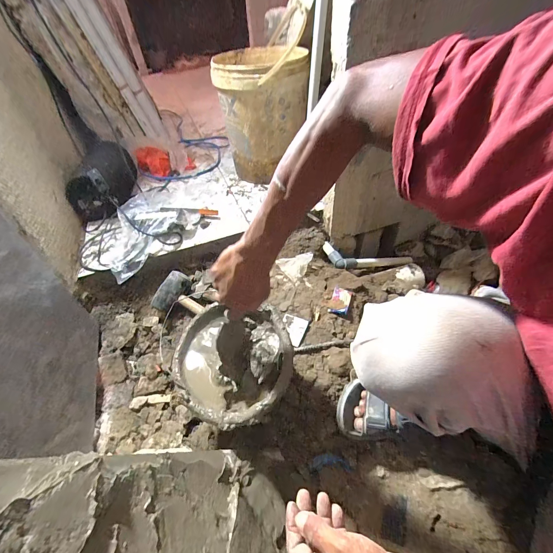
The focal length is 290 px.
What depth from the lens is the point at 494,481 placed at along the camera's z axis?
516 millimetres

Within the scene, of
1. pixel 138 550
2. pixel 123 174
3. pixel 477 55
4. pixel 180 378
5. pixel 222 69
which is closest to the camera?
pixel 477 55

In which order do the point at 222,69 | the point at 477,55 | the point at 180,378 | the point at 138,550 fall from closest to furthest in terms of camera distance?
the point at 477,55 → the point at 138,550 → the point at 180,378 → the point at 222,69

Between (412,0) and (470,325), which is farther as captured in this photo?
(412,0)

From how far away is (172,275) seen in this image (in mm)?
784

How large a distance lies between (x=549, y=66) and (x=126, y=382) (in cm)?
85.5

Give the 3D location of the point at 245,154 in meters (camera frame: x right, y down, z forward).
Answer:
(-0.109, -0.429, 1.014)

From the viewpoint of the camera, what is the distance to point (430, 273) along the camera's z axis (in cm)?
97.0

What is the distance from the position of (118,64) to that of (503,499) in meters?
1.666

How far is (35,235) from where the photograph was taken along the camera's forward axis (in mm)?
655

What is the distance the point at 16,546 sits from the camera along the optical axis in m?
0.227

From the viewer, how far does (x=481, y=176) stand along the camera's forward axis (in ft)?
0.747

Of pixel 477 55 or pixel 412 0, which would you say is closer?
pixel 477 55

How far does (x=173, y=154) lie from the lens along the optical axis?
119.9 centimetres

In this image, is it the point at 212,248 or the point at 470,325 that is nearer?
the point at 470,325

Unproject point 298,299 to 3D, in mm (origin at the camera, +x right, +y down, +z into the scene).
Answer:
(57, 61, 755)

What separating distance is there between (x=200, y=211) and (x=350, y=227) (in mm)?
484

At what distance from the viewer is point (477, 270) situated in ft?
3.110

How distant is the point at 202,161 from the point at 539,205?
126.8cm

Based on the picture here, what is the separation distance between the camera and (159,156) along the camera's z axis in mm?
1151

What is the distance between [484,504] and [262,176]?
1.015 m

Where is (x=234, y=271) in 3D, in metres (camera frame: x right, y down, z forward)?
(-0.059, -0.006, 0.401)

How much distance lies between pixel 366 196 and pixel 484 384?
68.6 cm
